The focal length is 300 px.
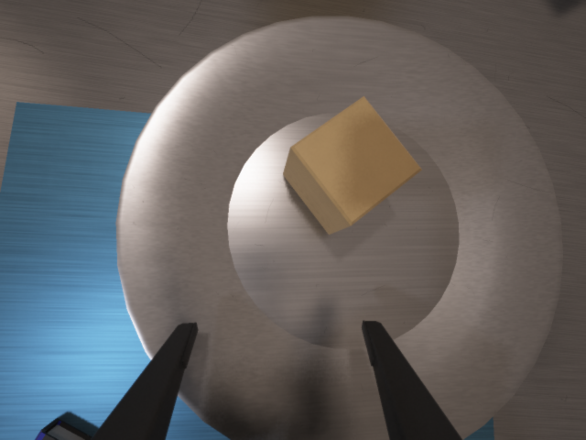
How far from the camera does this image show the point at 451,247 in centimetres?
19.0

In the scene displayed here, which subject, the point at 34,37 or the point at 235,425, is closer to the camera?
the point at 235,425

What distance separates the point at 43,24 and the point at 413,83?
0.23 meters

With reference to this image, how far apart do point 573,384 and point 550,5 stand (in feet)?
0.90

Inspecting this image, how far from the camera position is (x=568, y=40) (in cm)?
23.0

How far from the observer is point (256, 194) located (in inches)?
7.08

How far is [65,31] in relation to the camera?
18.6 cm

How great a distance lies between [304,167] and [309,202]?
0.03 m

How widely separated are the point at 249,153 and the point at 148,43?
9.7cm

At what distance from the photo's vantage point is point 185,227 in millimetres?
165

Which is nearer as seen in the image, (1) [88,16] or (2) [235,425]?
(2) [235,425]

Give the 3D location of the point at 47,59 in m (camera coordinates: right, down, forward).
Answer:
(-0.149, -0.097, 0.182)

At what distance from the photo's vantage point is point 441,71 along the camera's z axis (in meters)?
0.19

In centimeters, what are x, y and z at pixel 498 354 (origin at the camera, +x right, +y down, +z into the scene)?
(11.6, 7.6, 17.0)

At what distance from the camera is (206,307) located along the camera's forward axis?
0.16 m

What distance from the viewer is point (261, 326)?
16.8 centimetres

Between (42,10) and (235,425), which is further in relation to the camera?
(42,10)
